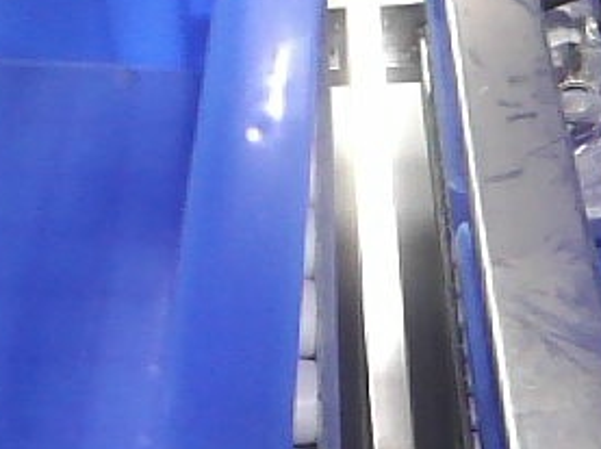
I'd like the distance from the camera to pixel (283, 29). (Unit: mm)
Roughly 164 millimeters.

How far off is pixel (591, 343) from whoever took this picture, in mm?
Roughly 349 millimeters.

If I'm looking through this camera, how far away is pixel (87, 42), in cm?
Roughly 34.4 centimeters.

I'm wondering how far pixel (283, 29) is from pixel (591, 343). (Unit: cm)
Roughly 21.7 centimeters.

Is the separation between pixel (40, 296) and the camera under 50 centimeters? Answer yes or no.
Yes.

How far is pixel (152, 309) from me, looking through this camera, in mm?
Roughly 313 millimeters.

